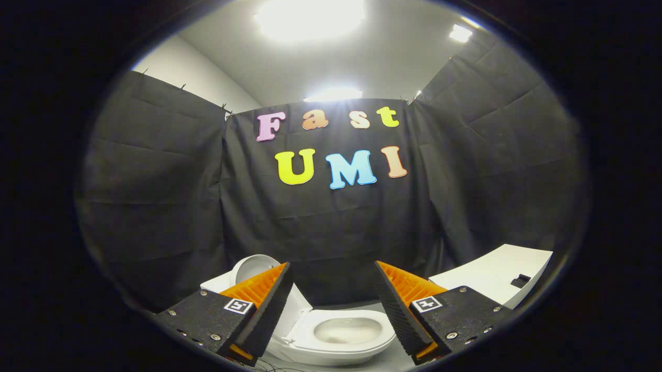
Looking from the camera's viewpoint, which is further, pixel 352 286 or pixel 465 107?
pixel 352 286

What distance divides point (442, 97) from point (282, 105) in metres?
1.519

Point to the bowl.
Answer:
(347, 330)

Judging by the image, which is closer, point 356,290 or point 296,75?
point 356,290

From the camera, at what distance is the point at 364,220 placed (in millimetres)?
1238

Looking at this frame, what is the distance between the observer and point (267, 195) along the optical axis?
4.170ft

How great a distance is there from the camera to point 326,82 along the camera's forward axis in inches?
99.05

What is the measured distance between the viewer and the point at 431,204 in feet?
4.023

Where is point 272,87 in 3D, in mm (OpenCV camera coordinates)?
(-1106, -2115, 2566)

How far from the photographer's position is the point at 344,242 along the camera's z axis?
118.9 centimetres

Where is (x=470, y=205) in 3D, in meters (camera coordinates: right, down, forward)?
(0.946, 0.137, 0.879)

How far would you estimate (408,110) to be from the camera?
154.9 cm

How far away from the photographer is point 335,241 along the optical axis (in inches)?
46.85

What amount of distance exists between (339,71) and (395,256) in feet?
9.909

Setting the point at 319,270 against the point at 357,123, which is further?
the point at 357,123

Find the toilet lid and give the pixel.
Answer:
(251, 269)

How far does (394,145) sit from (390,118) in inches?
14.77

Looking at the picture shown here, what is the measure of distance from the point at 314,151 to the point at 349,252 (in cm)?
96.1

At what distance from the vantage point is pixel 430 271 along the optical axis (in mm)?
1074
